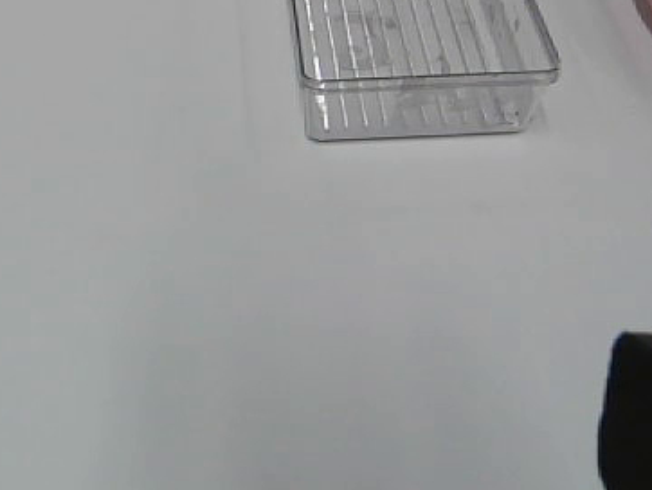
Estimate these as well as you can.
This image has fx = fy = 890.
Measured from the camera, the closer of the point at 352,399 and the point at 305,190 is the point at 352,399.
The point at 425,447 is at a depth of 38.2 cm.
Of the point at 618,0 and the point at 195,346, the camera is closer to the point at 195,346.
From the viewpoint of this photo, the point at 398,227 is 44.8 cm away.
Relative to the camera, the point at 355,117 sits at a depth of 47.0 cm.
